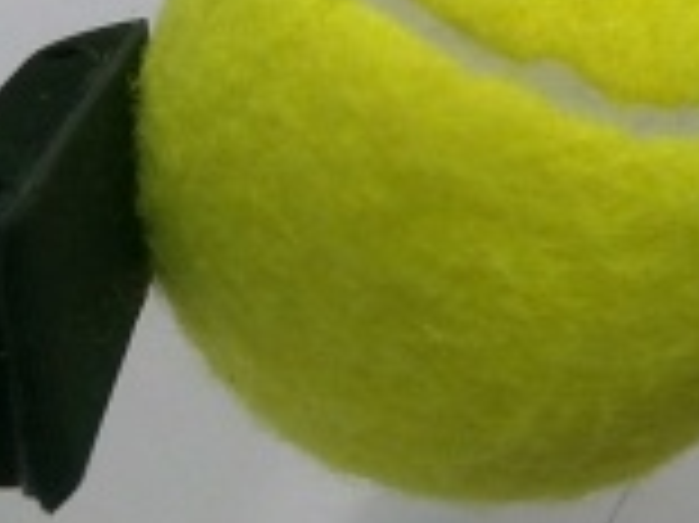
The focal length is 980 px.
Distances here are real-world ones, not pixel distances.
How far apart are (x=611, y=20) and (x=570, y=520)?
0.529 feet

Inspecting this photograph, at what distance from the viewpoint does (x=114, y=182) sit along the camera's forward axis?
0.314 feet

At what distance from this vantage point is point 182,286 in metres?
0.096

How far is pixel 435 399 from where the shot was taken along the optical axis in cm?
8.2

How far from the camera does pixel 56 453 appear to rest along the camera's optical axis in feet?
0.280

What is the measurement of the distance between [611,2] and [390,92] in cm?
1.9

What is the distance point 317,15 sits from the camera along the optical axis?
0.255 feet

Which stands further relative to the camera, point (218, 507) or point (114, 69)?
point (218, 507)

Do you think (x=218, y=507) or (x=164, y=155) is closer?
(x=164, y=155)

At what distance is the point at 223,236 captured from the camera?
0.087m

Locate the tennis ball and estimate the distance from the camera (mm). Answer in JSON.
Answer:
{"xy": [498, 146], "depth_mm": 74}

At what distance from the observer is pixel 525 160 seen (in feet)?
0.242

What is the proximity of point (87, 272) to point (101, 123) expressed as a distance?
1.4cm

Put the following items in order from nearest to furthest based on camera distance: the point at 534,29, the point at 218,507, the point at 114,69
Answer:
1. the point at 534,29
2. the point at 114,69
3. the point at 218,507

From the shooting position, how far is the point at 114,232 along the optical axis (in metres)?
0.096

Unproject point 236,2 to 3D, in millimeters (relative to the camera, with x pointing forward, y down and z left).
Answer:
(83, -22, 10)

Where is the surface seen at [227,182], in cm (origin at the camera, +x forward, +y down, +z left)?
(8.5, -0.7, 1.0)
